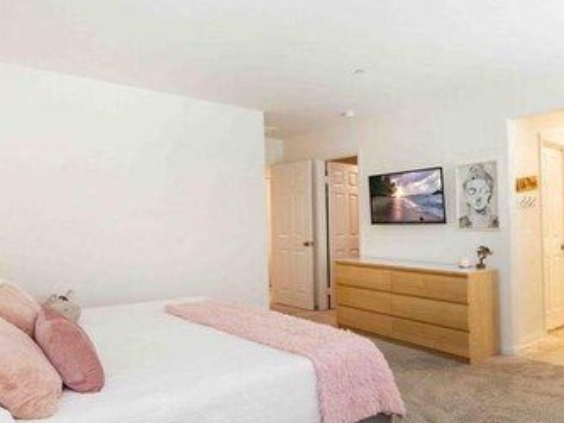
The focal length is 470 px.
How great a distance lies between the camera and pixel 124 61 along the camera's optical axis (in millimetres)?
3534

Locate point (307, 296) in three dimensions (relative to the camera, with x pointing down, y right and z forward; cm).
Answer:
(115, 35, 622)

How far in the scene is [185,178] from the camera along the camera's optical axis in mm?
4517

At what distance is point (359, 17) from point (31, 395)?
97.9 inches

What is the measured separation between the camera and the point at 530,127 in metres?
4.33

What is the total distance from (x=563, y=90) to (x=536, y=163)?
852mm

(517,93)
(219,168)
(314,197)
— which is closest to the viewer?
(517,93)

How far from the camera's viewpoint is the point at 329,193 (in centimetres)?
632

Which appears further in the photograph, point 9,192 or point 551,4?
point 9,192

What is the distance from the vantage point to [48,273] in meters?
3.70

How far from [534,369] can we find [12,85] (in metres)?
4.56

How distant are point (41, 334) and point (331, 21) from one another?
2.25m

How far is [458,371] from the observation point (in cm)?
366

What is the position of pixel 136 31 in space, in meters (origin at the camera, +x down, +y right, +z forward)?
(-1.10, -0.89, 2.98)

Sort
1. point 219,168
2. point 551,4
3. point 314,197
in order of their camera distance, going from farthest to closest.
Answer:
1. point 314,197
2. point 219,168
3. point 551,4

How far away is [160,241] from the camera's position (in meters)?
4.32

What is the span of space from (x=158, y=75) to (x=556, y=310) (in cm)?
451

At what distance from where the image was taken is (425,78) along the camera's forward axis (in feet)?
13.2

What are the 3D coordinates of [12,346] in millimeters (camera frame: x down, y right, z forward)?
(479, -950, 1659)

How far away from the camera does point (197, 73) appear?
3.81 meters

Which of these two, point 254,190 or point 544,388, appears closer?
point 544,388

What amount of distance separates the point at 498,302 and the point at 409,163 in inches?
65.3

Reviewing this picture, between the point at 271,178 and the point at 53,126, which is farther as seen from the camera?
the point at 271,178
